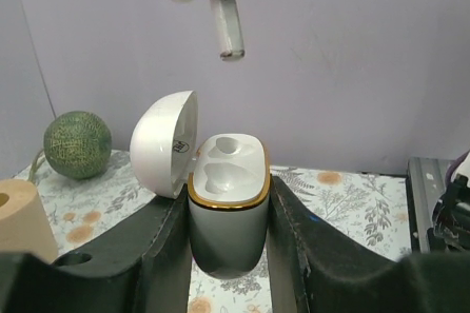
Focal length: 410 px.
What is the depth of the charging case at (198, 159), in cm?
11.6
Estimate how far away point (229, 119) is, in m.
0.795
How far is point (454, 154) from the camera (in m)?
0.703
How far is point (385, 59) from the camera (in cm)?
66.3
